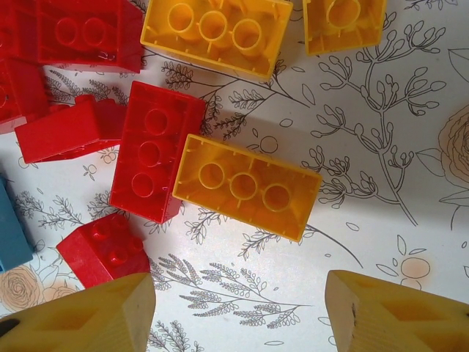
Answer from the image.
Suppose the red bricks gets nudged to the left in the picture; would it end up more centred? No
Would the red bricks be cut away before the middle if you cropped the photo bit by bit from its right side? No
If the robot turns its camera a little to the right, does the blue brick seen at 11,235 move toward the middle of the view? No
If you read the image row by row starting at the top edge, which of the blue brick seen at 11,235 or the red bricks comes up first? The red bricks
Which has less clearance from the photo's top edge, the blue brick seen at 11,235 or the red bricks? The red bricks
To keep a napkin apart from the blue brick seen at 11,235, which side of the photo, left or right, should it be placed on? Right
